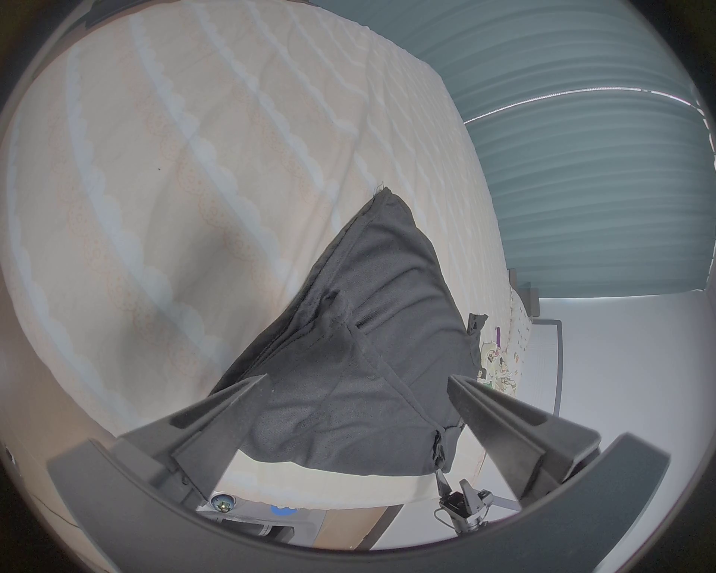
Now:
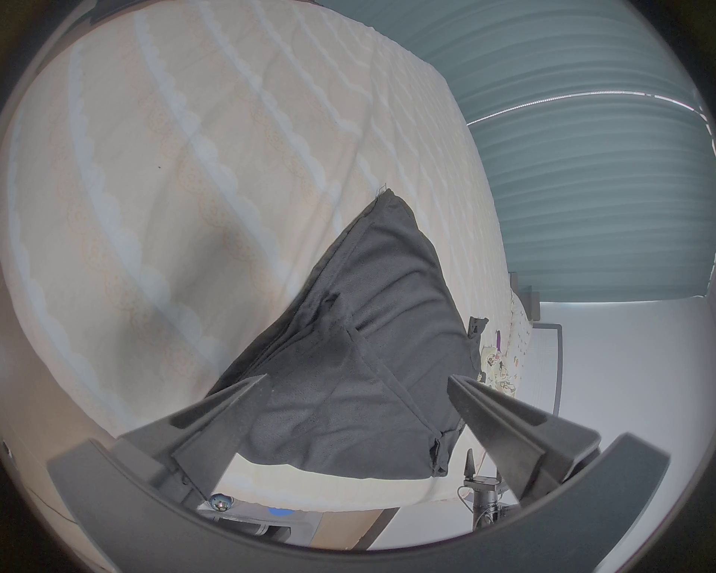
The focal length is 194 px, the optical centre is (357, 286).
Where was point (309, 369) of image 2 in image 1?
[311, 366]
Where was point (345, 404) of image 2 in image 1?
[347, 401]
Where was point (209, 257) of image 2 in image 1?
[210, 257]
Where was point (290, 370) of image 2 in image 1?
[292, 367]
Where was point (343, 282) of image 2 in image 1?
[342, 279]
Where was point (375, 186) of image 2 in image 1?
[373, 184]
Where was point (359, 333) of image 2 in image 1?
[359, 330]
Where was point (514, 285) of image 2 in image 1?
[513, 282]
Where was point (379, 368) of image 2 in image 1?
[380, 364]
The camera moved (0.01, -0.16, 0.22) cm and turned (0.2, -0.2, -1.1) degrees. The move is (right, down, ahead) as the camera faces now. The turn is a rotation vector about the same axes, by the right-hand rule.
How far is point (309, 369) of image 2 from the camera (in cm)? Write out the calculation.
Same point in image 1: (311, 366)
Lens distortion: small
With the camera's turn undone = (311, 366) rotated by (-0.2, 0.2, 1.1) degrees = (310, 366)
Disparity in y = 366 - 369 = -3 px, too small to triangulate
Estimated depth ≈ 13.6 cm
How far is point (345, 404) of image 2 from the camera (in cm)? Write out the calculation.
Same point in image 1: (347, 401)
Lens distortion: too large to triangulate
Estimated depth ≈ 16.4 cm
